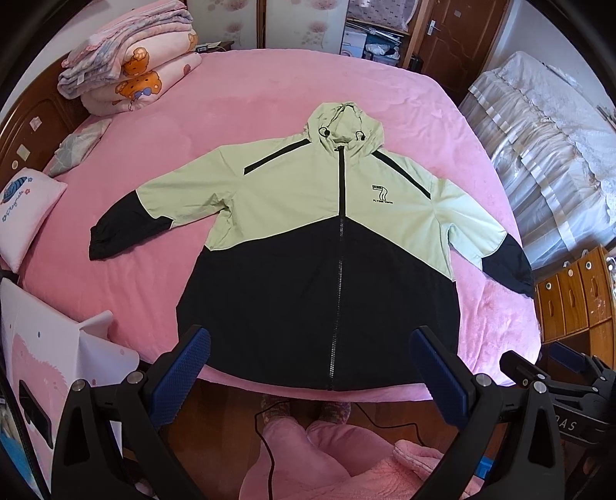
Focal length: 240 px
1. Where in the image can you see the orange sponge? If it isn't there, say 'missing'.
missing
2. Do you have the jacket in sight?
Yes
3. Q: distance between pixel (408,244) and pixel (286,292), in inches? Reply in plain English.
I get 11.3 in.
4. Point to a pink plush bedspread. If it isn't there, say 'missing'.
(270,89)
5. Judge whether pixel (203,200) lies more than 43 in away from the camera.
No
